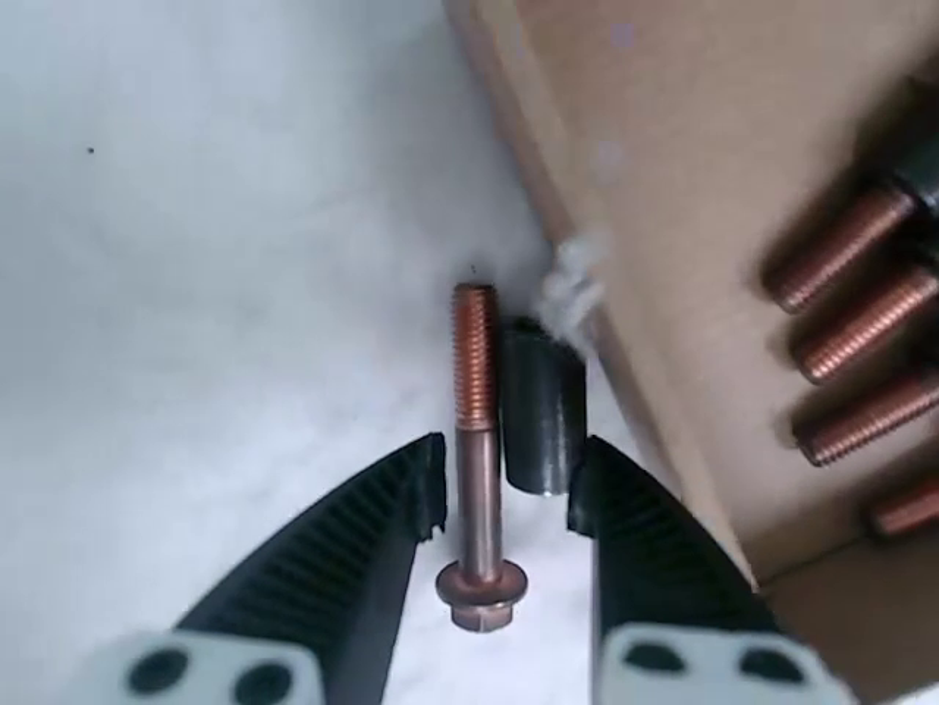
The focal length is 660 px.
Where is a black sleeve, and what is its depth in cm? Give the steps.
Position in the image: (543, 407)
Endpoints: (542, 326), (542, 494)
Size in pixels = 494 - 326 = 168 px
True size: about 3.2 cm
Distance = focal length * true size / size in pixels = 660 * 3.2 / 168 = 12.6 cm
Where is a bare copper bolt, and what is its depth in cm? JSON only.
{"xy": [473, 439], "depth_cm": 13.5}
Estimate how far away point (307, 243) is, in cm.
13.4
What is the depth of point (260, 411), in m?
0.143
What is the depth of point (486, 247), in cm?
13.8
